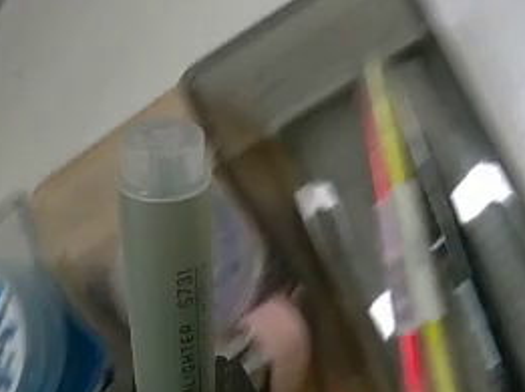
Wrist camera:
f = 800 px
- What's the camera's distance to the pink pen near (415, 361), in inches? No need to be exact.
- 11 in.
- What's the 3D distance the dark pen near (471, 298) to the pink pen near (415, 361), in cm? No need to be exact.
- Close to 3 cm.
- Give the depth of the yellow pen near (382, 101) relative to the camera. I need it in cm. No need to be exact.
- The camera is 30 cm from the yellow pen near (382, 101).
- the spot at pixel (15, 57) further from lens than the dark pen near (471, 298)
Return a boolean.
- true
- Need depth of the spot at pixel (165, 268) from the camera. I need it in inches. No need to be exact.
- Its depth is about 4 in.
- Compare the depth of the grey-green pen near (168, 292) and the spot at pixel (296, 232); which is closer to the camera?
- The grey-green pen near (168, 292) sits closer.
